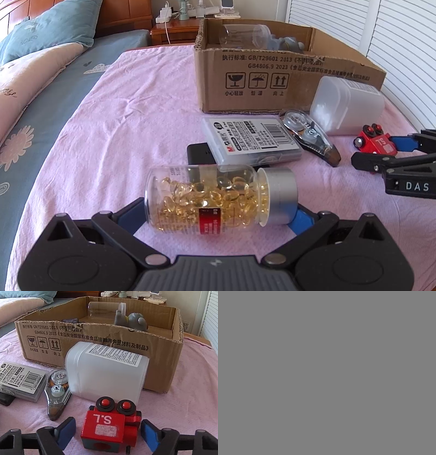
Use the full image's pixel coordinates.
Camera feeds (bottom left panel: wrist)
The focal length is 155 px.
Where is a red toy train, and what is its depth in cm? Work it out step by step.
Location: (110, 427)
Opposite edges: (84, 420), (137, 429)
Size in pixels = √((137 − 84)² + (429 − 420)²) = 54 px
Real size ≈ 4.9 cm
Distance = focal length × real size / size in pixels = 155 × 4.9 / 54 = 14.1 cm
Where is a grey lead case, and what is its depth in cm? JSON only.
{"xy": [16, 379], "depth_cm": 18.7}
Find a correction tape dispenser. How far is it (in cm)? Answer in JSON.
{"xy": [56, 392], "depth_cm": 18.5}
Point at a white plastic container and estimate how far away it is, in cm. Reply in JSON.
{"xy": [105, 371], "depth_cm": 15.0}
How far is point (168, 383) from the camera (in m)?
0.180
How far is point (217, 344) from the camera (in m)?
0.712
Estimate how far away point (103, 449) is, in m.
0.135
